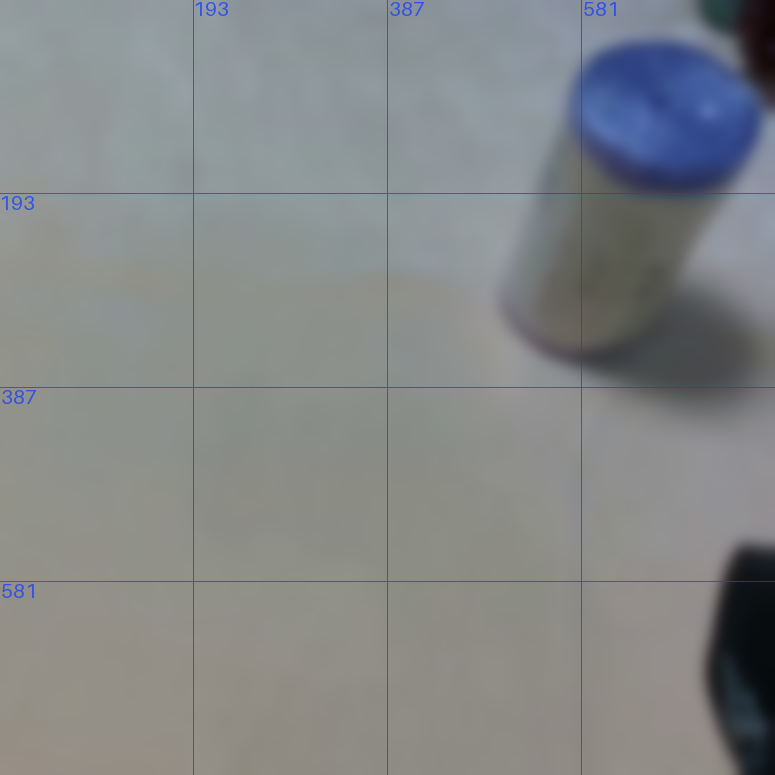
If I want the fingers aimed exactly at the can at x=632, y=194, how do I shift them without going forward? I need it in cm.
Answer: 11.9 centimeters right, 0.8 centimeters up
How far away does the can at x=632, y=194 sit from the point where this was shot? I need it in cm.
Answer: 32.9 centimeters
